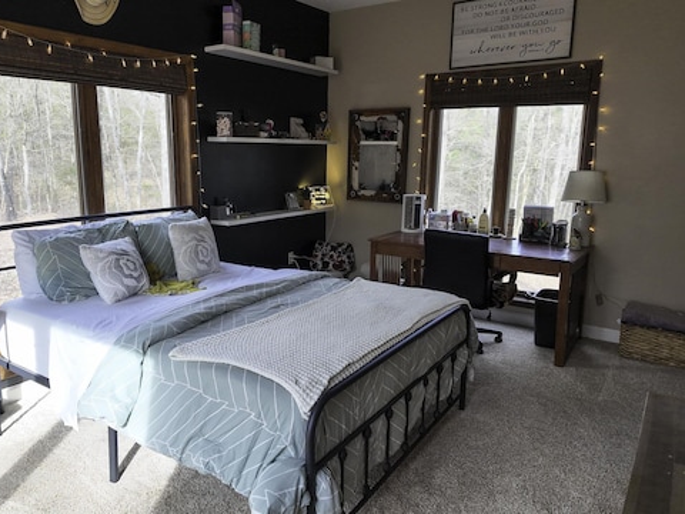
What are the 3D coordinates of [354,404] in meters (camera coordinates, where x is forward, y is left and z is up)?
(2.03, -0.04, -0.54)

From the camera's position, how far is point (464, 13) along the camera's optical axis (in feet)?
15.0

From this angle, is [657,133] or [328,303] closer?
[328,303]

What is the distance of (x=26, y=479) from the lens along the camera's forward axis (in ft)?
7.62

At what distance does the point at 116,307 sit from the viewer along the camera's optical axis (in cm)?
271

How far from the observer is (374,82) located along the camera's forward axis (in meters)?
5.10

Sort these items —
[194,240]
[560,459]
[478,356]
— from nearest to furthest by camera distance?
[560,459] → [194,240] → [478,356]

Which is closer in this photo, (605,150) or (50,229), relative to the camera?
(50,229)

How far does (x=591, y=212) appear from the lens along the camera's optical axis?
4.30 meters

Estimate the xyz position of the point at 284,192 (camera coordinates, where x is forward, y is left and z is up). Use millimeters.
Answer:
(5036, 537, 597)

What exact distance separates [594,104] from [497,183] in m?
0.90

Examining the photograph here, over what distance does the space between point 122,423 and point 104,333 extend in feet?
1.41

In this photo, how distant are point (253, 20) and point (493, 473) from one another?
371 centimetres

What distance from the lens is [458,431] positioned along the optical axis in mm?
2902

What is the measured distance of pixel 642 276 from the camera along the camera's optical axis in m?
4.20

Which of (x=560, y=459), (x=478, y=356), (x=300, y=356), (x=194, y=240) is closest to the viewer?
(x=300, y=356)

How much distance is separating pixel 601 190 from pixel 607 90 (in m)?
0.73

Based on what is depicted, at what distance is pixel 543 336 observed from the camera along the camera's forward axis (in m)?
4.18

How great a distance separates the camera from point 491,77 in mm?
4530

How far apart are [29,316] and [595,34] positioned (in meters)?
4.17

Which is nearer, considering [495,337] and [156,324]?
[156,324]

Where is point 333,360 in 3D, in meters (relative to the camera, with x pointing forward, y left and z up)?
(2.03, 0.04, -0.38)

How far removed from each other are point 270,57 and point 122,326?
8.77 feet
